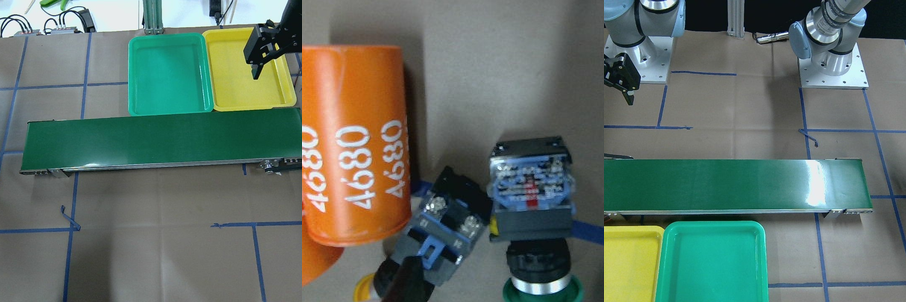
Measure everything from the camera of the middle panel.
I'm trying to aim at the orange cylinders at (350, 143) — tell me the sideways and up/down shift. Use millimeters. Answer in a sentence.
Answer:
To point right at the orange cylinders at (350, 143), I need to shift 69 mm to the left and 58 mm up.
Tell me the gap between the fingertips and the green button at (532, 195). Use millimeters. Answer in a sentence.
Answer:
From the end effector fingertips to the green button at (532, 195) it is 36 mm.
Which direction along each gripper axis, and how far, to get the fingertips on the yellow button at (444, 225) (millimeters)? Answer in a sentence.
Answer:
Seen from the gripper's frame, the fingertips reach the yellow button at (444, 225) by moving 35 mm to the left, 21 mm up and 12 mm back.
